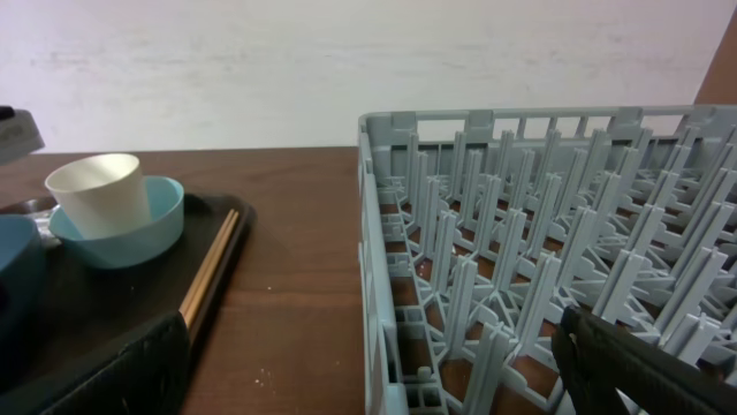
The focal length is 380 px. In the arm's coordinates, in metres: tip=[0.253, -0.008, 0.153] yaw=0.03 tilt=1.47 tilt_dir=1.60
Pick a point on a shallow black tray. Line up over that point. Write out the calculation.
Shallow black tray: pixel (96, 303)
Where the gripper would land: below the picture
Offset right in the picture ≈ -0.238 m
Offset up in the picture ≈ 0.168 m
Picture right, in the arm's axes = (cos(yaw), sin(yaw)) = (cos(0.03), sin(0.03)) = (1.000, 0.030)
Picture up, in the arm's axes = (-sin(yaw), cos(yaw)) = (-0.030, 1.000)
Move = offset right × picture right + offset up × picture up = -0.238 × (1.000, 0.030) + 0.168 × (-0.030, 1.000) = (-0.243, 0.161) m
New position = tip + move = (0.253, -0.008) + (-0.243, 0.161) = (0.010, 0.153) m
Length of the move = √((-0.243)² + 0.161²) = 0.291 m
Lined up already (within 0.02 m)? 0.291 ≥ 0.02, so no
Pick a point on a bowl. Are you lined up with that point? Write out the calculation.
Bowl: pixel (21, 300)
Where the gripper would land: below the picture
Offset right in the picture ≈ -0.252 m
Offset up in the picture ≈ 0.131 m
Picture right, in the arm's axes = (cos(yaw), sin(yaw)) = (cos(0.03), sin(0.03)) = (1.000, 0.030)
Picture up, in the arm's axes = (-sin(yaw), cos(yaw)) = (-0.030, 1.000)
Move = offset right × picture right + offset up × picture up = -0.252 × (1.000, 0.030) + 0.131 × (-0.030, 1.000) = (-0.256, 0.123) m
New position = tip + move = (0.253, -0.008) + (-0.256, 0.123) = (-0.003, 0.115) m
Length of the move = √((-0.256)² + 0.123²) = 0.284 m
Lined up (within 0.02 m)? 0.284 ≥ 0.02, so no
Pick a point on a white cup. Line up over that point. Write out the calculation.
White cup: pixel (90, 203)
Where the gripper would land: below the picture
Offset right in the picture ≈ -0.243 m
Offset up in the picture ≈ 0.213 m
Picture right, in the arm's axes = (cos(yaw), sin(yaw)) = (cos(0.03), sin(0.03)) = (1.000, 0.030)
Picture up, in the arm's axes = (-sin(yaw), cos(yaw)) = (-0.030, 1.000)
Move = offset right × picture right + offset up × picture up = -0.243 × (1.000, 0.030) + 0.213 × (-0.030, 1.000) = (-0.249, 0.206) m
New position = tip + move = (0.253, -0.008) + (-0.249, 0.206) = (0.004, 0.198) m
Length of the move = √((-0.249)² + 0.206²) = 0.323 m
Lined up already (within 0.02 m)? 0.323 ≥ 0.02, so no
